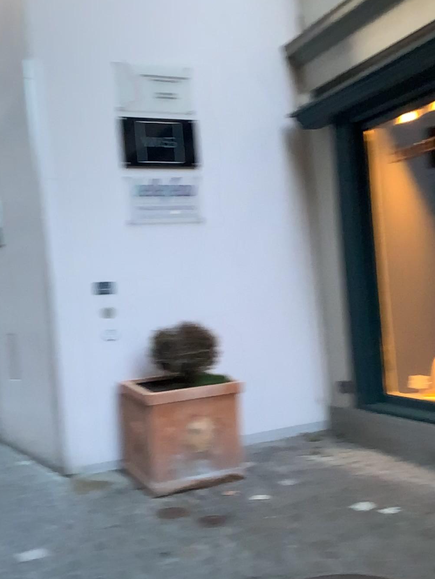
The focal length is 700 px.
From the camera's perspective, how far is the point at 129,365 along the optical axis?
14.4 feet

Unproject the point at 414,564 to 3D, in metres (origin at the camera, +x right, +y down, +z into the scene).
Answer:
(0.77, 1.08, 2.67)

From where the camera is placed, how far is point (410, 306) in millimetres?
4349

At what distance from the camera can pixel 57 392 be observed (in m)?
4.14

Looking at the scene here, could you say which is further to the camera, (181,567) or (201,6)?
(201,6)

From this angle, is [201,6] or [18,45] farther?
[201,6]

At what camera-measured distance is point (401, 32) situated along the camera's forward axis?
3.83 metres

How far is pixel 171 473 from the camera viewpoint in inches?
152

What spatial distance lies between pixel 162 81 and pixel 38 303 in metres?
1.60

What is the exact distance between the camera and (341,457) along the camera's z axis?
4143mm

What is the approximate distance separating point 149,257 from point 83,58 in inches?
49.9

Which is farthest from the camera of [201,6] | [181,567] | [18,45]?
[201,6]

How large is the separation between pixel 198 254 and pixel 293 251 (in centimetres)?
66

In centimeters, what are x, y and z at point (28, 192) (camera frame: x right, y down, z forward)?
(-110, -56, 413)

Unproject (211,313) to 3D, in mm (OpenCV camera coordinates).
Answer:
(-39, 157, 4553)

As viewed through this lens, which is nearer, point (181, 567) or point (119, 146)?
point (181, 567)

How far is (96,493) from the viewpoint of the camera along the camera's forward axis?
385 cm

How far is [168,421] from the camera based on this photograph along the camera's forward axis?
385 cm

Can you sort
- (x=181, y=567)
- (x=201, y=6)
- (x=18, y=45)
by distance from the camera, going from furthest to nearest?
(x=201, y=6) > (x=18, y=45) > (x=181, y=567)

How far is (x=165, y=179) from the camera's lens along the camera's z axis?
4.53m

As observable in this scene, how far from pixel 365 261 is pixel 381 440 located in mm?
1161

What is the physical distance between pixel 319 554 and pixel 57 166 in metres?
2.71

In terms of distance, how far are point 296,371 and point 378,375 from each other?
55 centimetres
